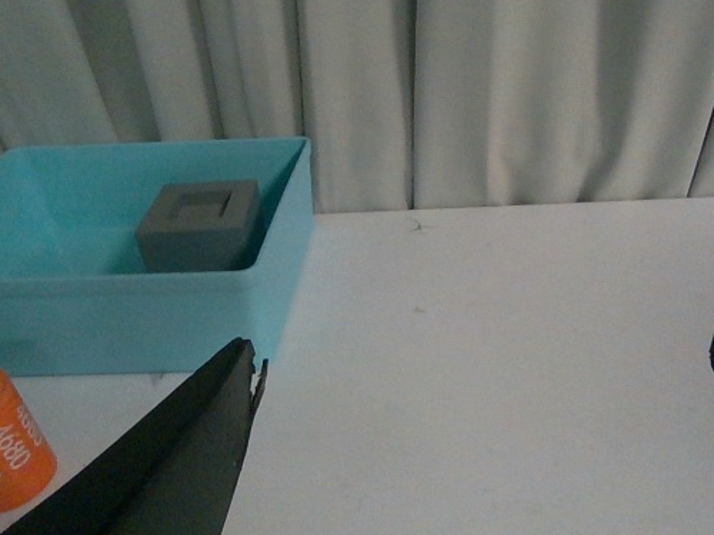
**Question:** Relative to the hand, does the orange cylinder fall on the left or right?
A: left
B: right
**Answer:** A

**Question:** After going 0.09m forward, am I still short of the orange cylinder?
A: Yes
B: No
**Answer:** A

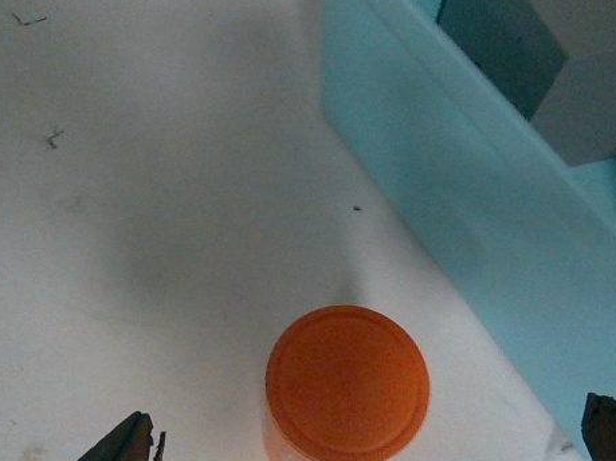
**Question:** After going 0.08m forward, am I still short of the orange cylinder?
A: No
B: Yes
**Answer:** A

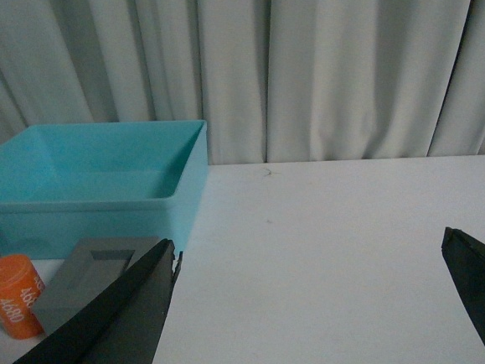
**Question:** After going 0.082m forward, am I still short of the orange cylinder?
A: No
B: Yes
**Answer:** B

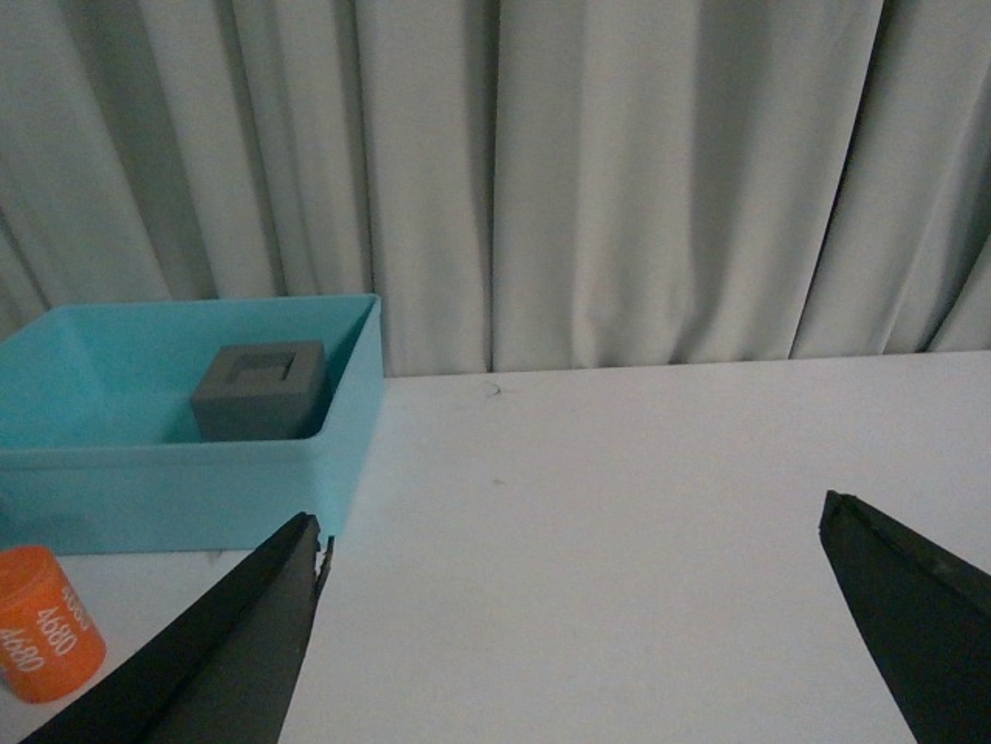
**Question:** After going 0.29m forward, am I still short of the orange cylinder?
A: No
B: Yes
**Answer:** A

